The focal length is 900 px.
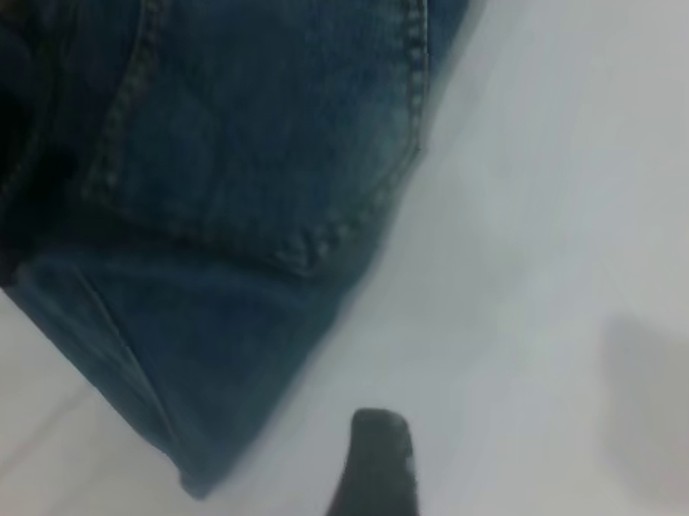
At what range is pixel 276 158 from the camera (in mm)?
372

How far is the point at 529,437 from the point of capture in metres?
0.35

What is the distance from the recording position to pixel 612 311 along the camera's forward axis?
0.34 meters

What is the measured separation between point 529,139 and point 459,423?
0.11m

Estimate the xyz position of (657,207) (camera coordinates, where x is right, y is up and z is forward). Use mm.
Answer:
(113, 19, 336)

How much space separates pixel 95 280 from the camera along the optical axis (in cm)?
39.4

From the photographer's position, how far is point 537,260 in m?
0.35

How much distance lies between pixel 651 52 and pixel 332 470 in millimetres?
203

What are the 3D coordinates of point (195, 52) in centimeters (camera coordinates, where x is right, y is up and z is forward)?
(-6.4, 8.9, 38.8)

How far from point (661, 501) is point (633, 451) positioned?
0.02 metres

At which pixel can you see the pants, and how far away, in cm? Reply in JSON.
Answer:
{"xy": [262, 130], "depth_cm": 37.4}

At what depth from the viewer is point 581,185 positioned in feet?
1.13

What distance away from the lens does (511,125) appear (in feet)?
1.16

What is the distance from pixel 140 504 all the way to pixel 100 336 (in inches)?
3.06

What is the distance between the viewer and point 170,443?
38.9 centimetres
